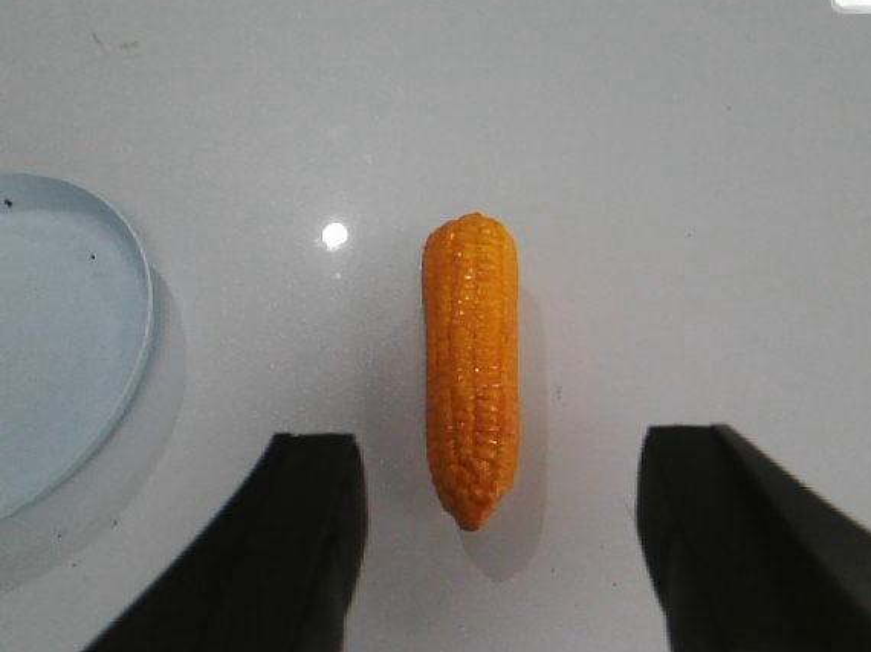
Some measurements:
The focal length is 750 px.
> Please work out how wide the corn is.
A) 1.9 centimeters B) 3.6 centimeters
B
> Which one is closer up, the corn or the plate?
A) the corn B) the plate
A
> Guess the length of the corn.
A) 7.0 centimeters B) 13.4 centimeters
B
